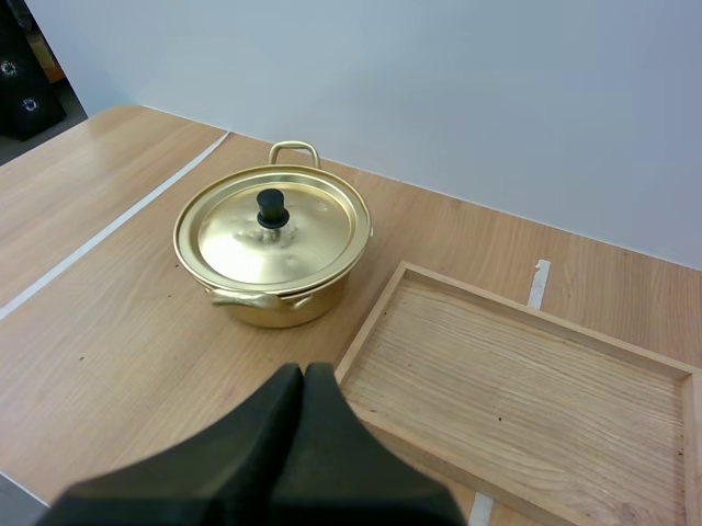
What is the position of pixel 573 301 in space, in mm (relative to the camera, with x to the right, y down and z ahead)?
(213, 34, 414)

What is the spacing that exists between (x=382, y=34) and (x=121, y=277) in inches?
14.11

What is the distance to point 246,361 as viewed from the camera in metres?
0.366

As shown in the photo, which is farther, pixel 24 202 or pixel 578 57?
pixel 24 202

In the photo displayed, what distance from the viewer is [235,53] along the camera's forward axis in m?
0.520

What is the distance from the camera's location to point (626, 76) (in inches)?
13.98

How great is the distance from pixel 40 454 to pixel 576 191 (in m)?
0.529

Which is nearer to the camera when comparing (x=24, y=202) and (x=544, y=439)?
(x=544, y=439)

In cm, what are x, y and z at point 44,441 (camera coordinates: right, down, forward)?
(-23.1, 13.1, 31.6)

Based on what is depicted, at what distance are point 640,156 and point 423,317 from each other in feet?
0.825

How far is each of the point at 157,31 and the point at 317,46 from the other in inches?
9.51

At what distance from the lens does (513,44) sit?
376 mm

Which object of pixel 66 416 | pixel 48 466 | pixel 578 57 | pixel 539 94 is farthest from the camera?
pixel 539 94

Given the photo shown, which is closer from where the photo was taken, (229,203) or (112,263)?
(229,203)

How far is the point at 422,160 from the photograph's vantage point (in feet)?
1.659

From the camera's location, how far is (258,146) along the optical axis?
59.3 centimetres

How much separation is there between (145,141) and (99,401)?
397mm

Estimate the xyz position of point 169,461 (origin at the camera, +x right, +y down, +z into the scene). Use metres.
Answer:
(-0.027, 0.029, 0.062)

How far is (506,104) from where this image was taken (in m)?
0.417

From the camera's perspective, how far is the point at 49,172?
547mm

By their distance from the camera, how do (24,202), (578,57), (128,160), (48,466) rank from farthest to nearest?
(128,160), (24,202), (578,57), (48,466)

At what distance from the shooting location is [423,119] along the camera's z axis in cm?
46.8

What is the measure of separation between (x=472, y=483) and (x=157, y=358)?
0.889ft
